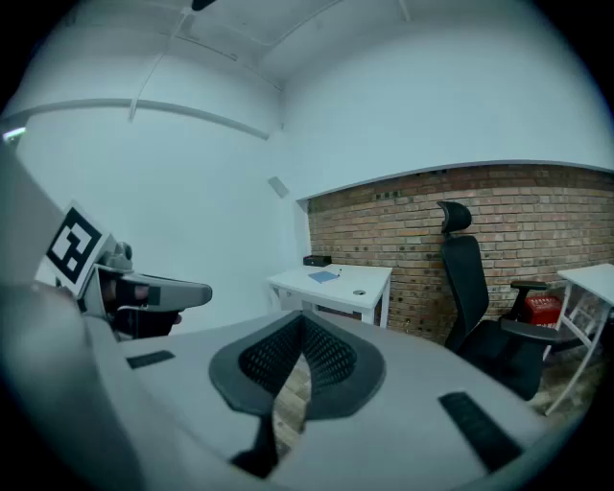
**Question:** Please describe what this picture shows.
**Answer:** A wide-angle view past a gripper shows a room with white tables, an office chair, plain pale walls and a section of brick wall.

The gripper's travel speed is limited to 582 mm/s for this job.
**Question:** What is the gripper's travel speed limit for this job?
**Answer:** The travel speed limit is 582 mm/s.

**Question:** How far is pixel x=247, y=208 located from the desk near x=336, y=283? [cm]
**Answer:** 93.0 cm

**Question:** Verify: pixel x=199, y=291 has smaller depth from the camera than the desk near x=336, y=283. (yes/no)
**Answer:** Yes

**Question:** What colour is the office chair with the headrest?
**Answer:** Black

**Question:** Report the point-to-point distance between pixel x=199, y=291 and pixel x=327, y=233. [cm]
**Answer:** 130.6 cm

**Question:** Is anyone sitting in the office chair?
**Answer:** No, the office chair is empty.

